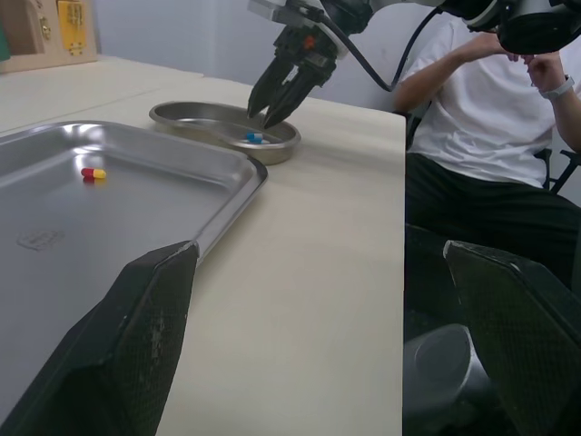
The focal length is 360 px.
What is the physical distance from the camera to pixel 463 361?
307 millimetres

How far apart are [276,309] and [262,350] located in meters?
0.029

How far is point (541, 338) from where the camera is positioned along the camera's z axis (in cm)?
6.5

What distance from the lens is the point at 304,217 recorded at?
0.293 metres

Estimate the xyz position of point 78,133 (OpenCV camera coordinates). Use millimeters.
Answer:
(-198, -80, 328)

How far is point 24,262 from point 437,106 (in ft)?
3.836

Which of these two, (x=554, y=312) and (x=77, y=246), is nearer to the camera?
(x=554, y=312)

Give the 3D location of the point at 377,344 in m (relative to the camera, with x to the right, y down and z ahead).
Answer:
(0.046, 0.067, 0.191)

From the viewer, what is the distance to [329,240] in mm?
270

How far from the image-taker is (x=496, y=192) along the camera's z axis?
102.0 centimetres

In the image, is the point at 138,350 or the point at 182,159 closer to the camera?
the point at 138,350

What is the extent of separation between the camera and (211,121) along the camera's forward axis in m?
0.451

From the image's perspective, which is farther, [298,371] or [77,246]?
[77,246]

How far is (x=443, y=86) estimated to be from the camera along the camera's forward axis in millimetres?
1114

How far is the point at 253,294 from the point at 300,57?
0.236 m

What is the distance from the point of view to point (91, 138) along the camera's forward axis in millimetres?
334

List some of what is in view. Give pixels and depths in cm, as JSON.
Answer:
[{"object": "person", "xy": [471, 136], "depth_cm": 107.0}]

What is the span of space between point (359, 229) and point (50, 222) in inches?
8.83
